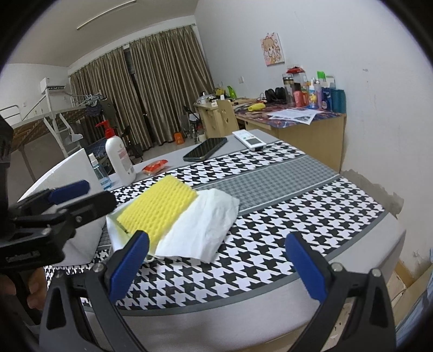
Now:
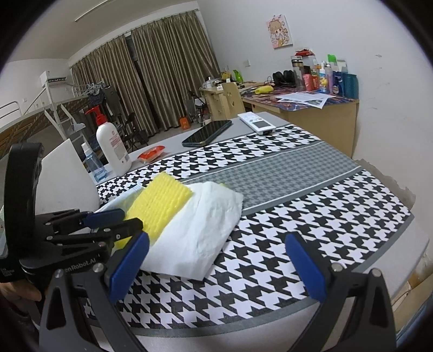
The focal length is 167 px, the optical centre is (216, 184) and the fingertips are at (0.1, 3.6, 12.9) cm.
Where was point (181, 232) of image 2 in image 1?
[192, 224]
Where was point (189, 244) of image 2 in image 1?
[199, 233]
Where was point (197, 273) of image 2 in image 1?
[206, 256]
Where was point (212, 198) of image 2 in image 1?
[216, 201]
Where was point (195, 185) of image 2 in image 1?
[200, 191]
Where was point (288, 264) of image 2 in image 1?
[276, 249]
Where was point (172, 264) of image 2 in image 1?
[186, 250]
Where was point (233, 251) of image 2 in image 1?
[232, 241]
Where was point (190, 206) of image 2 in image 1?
[199, 205]
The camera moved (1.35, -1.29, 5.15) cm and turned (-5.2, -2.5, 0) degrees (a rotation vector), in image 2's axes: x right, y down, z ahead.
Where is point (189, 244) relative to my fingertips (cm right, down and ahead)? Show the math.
Match in image 1: (199, 233)
Lens distortion: small
With the camera's turn undone = (199, 233) rotated by (5.2, 2.5, 0) degrees = (207, 217)
Shift in y = 217 - 244 = -27 px
Pixels from centre = 217 - 184 = 33 px
Depth = (focal length · move down - pixels from centre · move ahead) / shift = (167 · (-1.29) - 33 · 5.15) / (-27) = (-215.43 - 169.95) / (-27) = -385.38 / (-27) = 14.3 cm
Right of the camera ≈ -2.5 cm
Down from the camera ≈ 5.4 cm
From the fingertips = (right, down, depth) - fingertips = (-2.5, 5.4, 14.3) - (0.1, 3.6, 12.9) = (-2.6, 1.8, 1.4) cm
Between the fingers? no
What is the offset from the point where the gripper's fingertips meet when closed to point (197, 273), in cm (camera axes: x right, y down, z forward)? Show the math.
Match in image 1: (206, 256)
Lens distortion: significant, but it mostly cancels in the depth
With the camera's turn undone = (206, 256) rotated by (5.2, 2.5, 0) degrees = (214, 239)
Shift in y = 239 - 273 = -34 px
Pixels from centre = 239 - 184 = 55 px
Depth = (focal length · move down - pixels from centre · move ahead) / shift = (167 · (-1.29) - 55 · 5.15) / (-34) = (-215.43 - 283.25) / (-34) = -498.68 / (-34) = 14.7 cm
Right of the camera ≈ -1.8 cm
Down from the camera ≈ 8.8 cm
From the fingertips = (right, down, depth) - fingertips = (-1.8, 8.8, 14.7) - (0.1, 3.6, 12.9) = (-1.9, 5.2, 1.8) cm
Between the fingers? no
